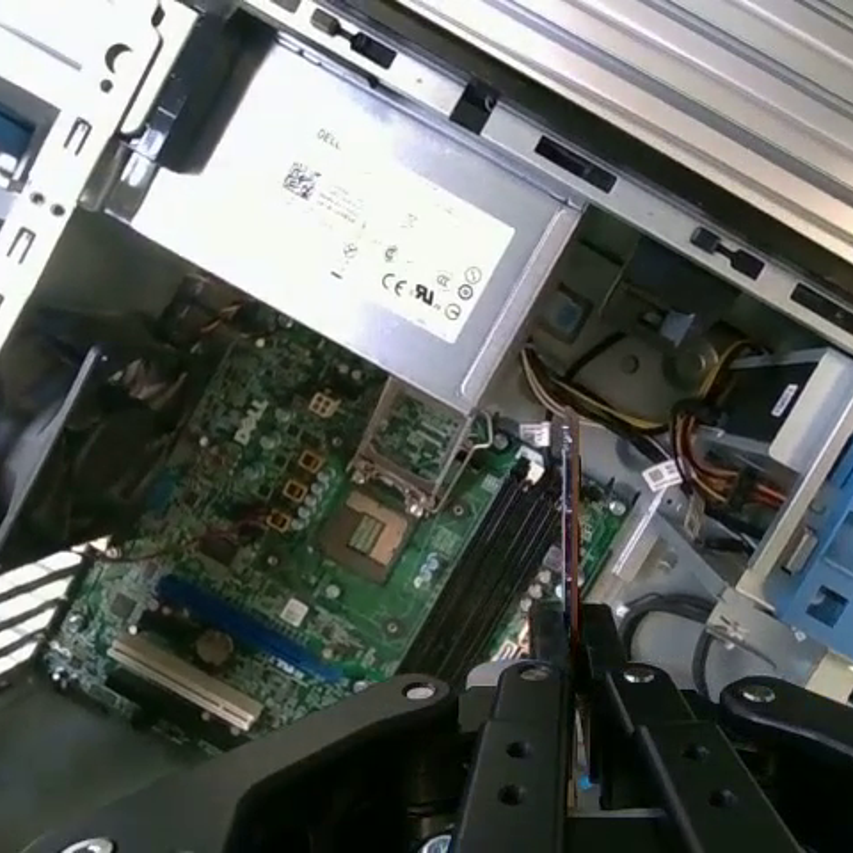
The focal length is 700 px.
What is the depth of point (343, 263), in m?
0.230
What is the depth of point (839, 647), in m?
0.226
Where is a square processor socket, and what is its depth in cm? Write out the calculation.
Location: (365, 537)
Opposite edges: (329, 517), (399, 552)
Span in the image = sqrt((399 - 329)^2 + (552 - 517)^2) = 78 px
Physical span: about 4.2 cm
Depth = focal length * physical span / span in the image = 700 * 4.2 / 78 = 37.7 cm
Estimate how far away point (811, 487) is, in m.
0.227
